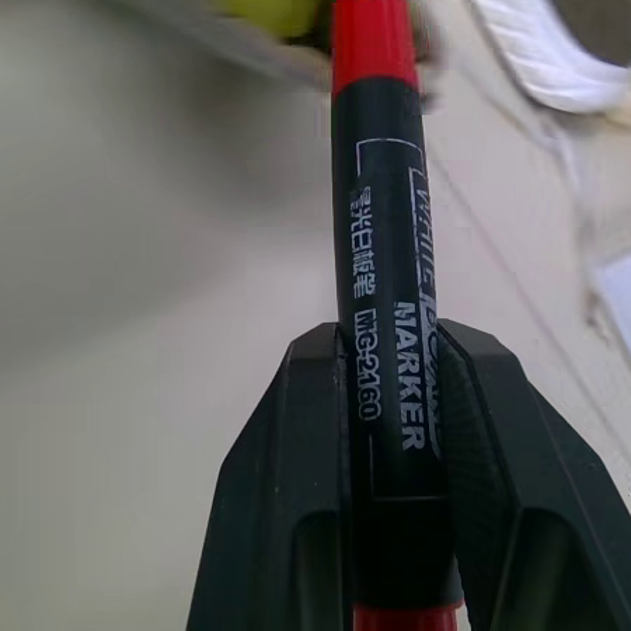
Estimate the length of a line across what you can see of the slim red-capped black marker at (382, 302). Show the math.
Real span ≈ 1.5 cm
Opposite edges: (339, 305), (434, 300)
Span in pixels = √((434 - 339)² + (305 - 300)²) = 95 px
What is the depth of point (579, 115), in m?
0.388
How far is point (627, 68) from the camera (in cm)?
35.2
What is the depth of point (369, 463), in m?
0.078
